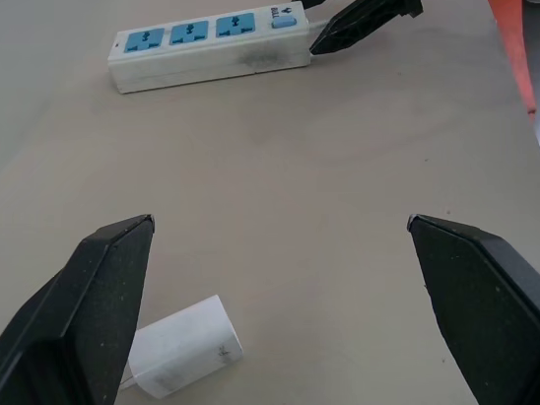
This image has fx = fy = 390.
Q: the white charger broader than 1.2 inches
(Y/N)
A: Y.
